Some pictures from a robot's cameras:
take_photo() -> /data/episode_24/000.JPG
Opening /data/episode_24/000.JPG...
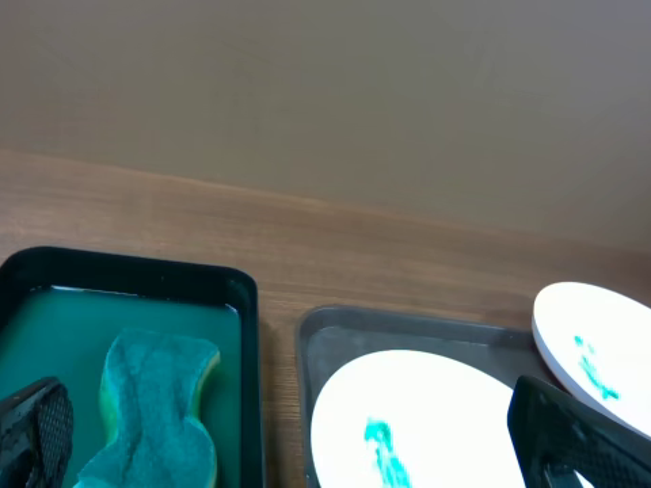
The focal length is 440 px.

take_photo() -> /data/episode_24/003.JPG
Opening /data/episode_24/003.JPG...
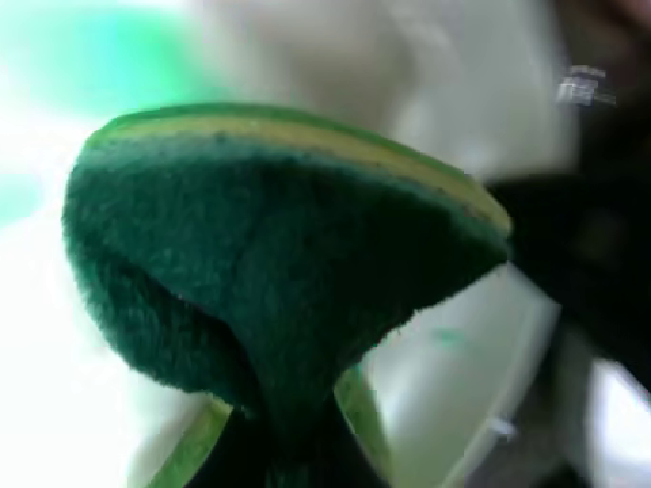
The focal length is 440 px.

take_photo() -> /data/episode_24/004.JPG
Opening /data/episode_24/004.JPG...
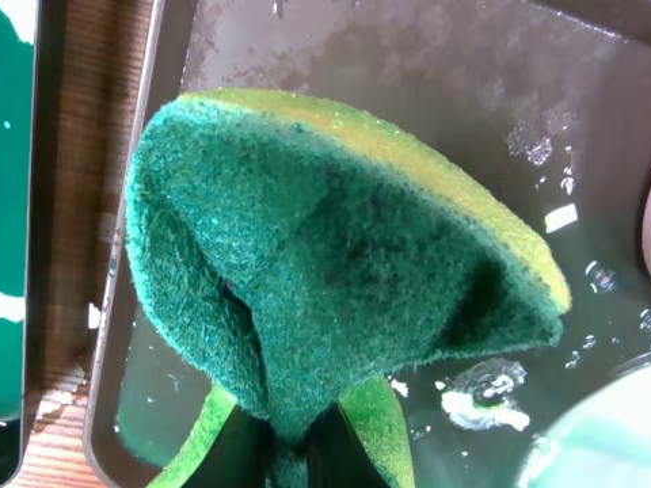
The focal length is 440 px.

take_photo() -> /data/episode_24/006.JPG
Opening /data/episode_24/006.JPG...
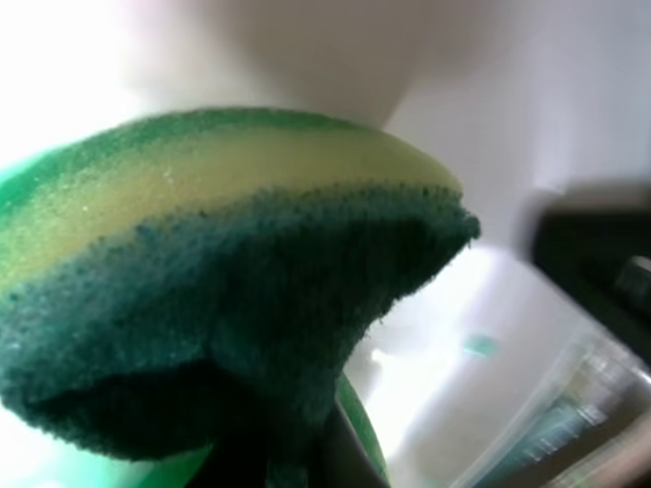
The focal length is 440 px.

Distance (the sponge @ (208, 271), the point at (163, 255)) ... 0.7 cm.
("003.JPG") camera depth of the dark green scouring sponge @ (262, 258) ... 6.7 cm.
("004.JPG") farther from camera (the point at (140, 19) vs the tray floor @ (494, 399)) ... The tray floor @ (494, 399).
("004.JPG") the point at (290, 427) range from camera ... 7.0 cm.
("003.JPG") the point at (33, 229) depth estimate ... 7.5 cm.
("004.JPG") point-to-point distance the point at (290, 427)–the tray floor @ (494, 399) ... 22.3 cm.
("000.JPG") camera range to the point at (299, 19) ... 50.1 cm.
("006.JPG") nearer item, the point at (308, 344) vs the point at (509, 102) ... The point at (308, 344).
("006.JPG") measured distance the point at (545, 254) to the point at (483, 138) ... 3.5 cm.
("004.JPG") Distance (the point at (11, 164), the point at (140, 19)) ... 7.8 cm.
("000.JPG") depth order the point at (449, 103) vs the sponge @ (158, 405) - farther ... The point at (449, 103).
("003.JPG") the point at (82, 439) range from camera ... 9.6 cm.
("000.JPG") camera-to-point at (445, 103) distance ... 57.9 cm.
